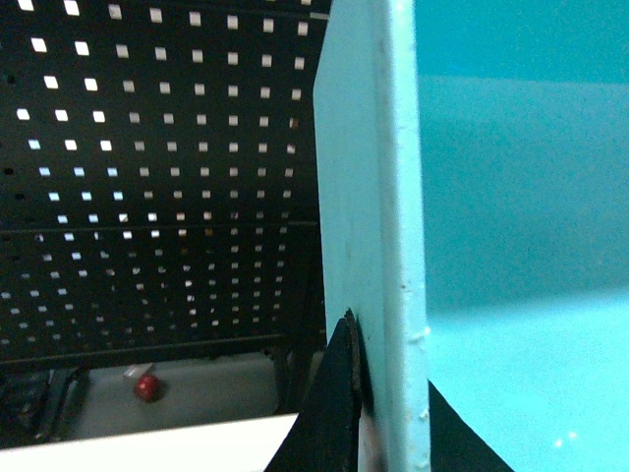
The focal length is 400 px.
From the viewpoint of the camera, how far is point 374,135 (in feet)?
0.210

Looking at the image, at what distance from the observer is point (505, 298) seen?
0.561ft

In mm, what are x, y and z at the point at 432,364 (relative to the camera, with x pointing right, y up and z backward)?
(42, -46, -152)

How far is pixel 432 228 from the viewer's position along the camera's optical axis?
16.9 centimetres

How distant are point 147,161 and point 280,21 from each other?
232 mm

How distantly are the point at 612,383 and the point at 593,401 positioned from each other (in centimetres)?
1.3

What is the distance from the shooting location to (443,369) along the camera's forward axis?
158mm

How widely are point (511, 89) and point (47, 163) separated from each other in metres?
0.492

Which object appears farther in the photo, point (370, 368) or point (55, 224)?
point (55, 224)

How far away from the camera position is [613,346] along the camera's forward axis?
178 millimetres

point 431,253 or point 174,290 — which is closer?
point 431,253

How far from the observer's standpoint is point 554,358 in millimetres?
170

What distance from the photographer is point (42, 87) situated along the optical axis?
0.399 m

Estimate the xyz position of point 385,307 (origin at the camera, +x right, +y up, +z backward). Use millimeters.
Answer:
(10, -10, -64)

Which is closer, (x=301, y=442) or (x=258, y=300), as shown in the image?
(x=301, y=442)

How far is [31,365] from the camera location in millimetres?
687

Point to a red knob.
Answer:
(147, 386)

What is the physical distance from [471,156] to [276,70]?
328 millimetres
